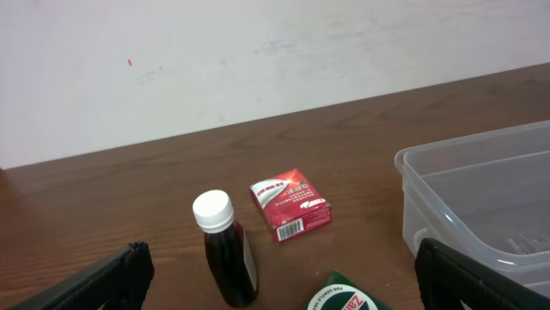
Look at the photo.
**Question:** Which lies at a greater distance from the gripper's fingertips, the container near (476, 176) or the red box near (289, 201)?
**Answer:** the container

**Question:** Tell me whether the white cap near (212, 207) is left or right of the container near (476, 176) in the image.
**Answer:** left

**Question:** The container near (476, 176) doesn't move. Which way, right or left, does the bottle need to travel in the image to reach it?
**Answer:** right

